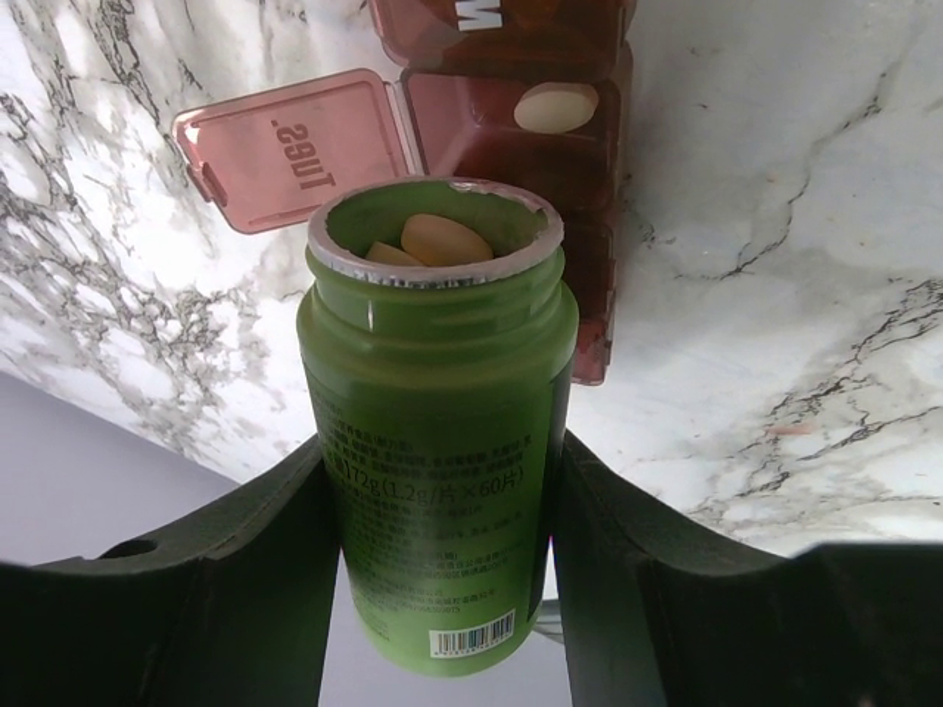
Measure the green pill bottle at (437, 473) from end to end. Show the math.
Physical span ≈ 10.6 cm
Endpoints: (437, 180), (437, 675)
Span in pixels = 675 − 180 = 495 px
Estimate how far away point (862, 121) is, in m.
0.098
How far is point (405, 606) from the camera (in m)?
0.117
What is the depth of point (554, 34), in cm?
8.2
